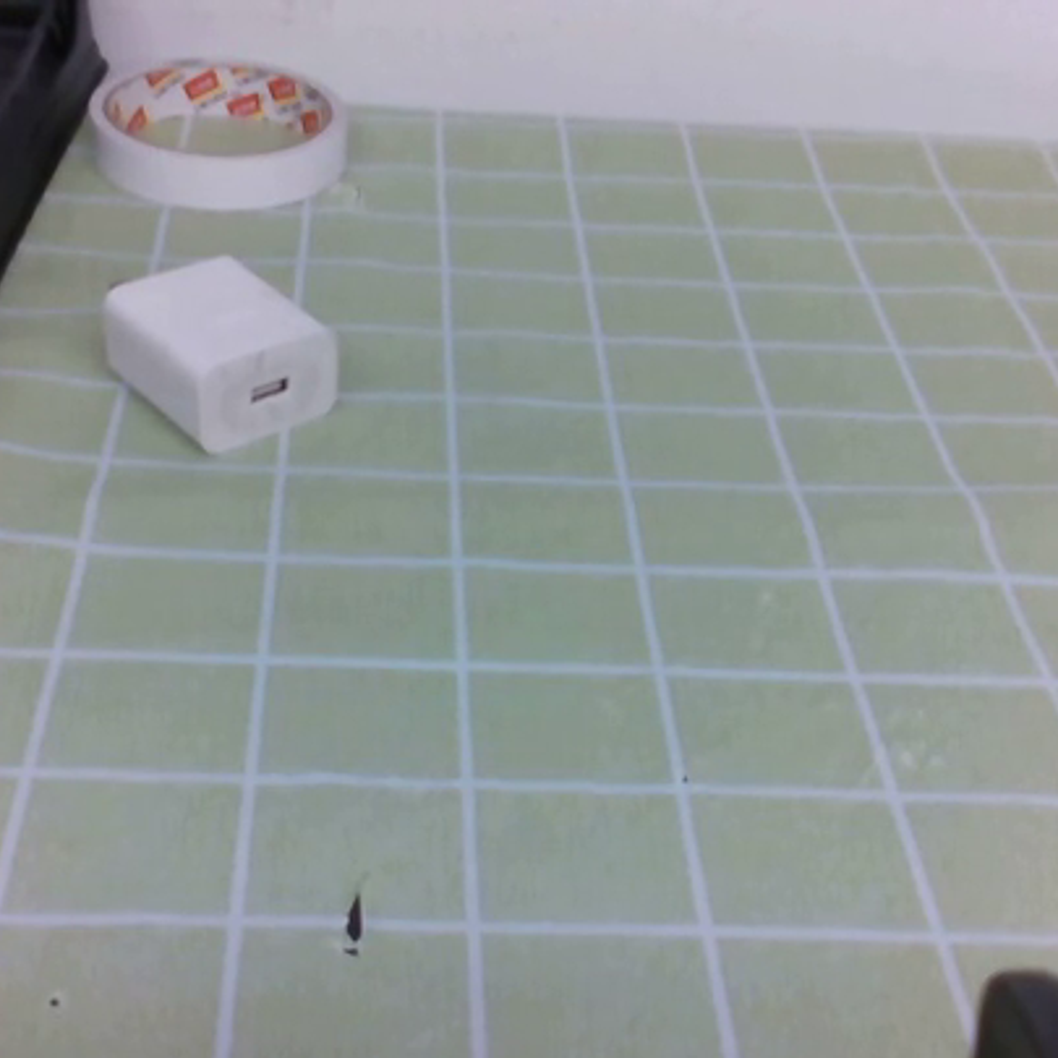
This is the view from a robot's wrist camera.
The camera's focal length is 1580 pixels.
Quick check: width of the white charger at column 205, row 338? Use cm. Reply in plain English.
6.3 cm

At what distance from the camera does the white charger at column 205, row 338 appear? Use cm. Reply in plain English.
About 44.7 cm.

